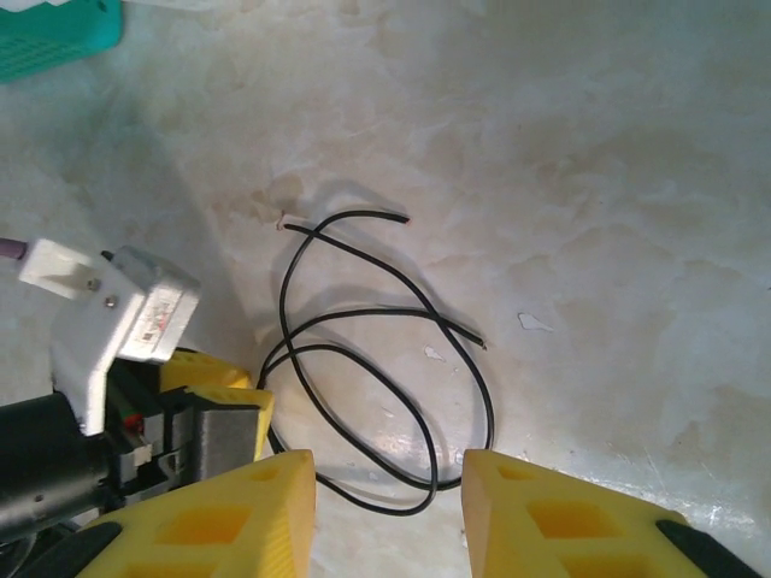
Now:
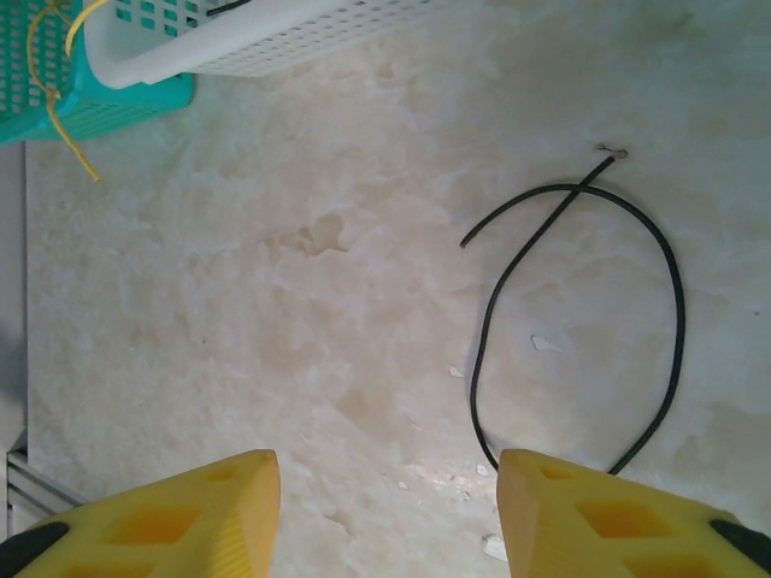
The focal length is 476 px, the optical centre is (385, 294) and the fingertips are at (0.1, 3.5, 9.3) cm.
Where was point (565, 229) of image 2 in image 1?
[558, 193]
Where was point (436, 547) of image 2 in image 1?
[410, 541]
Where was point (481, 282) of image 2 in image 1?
[461, 253]
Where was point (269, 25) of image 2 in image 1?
out of view
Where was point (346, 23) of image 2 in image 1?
out of view
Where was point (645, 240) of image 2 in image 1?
[650, 205]
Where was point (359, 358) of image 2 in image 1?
[323, 337]
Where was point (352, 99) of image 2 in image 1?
[311, 39]
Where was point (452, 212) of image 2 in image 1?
[428, 173]
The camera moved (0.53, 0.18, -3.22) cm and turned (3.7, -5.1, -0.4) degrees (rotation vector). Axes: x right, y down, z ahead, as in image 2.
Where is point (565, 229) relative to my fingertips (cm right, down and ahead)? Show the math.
In image 1: (558, 193)
Lens distortion: small
With the camera's turn undone = (558, 193) rotated by (-3.7, 5.1, 0.4) degrees = (606, 223)
Disparity in x = 606 - 565 = 41 px
Pixels from centre = 606 - 385 = 221 px
Depth = (focal length × move right - pixels from centre × move ahead) / disparity = (476 × 0.53 - 221 × (-3.22)) / 41 = (252.28 - (-711.62)) / 41 = 963.9 / 41 = 23.5 cm
Right of the camera = (x - centre x) × depth / focal length = (565 - 385) × 23.5 / 476 = 8.9 cm
Down from the camera = (y - centre y) × depth / focal length = (229 - 294) × 23.5 / 476 = -3.2 cm
Offset = (right, down, depth) - fingertips = (8.9, -3.2, 23.5) - (0.1, 3.5, 9.3) = (8.8, -6.7, 14.2) cm
Between the fingers? no
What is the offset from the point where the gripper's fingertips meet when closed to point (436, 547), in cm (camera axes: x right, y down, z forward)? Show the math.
In image 1: (410, 541)
Lens distortion: small
With the camera's turn undone = (410, 541) rotated by (-3.7, 5.1, 0.4) degrees = (453, 584)
Disparity in y = 584 - 547 = 37 px
Pixels from centre = 584 - 294 = 290 px
Depth = (focal length × move down - pixels from centre × move ahead) / disparity = (476 × 0.18 - 290 × (-3.22)) / 37 = (85.68 - (-933.8)) / 37 = 1019.48 / 37 = 27.6 cm
Right of the camera = (x - centre x) × depth / focal length = (436 - 385) × 27.6 / 476 = 3.0 cm
Down from the camera = (y - centre y) × depth / focal length = (547 - 294) × 27.6 / 476 = 14.7 cm
Offset = (right, down, depth) - fingertips = (3.0, 14.7, 27.6) - (0.1, 3.5, 9.3) = (2.9, 11.2, 18.3) cm
Between the fingers? no
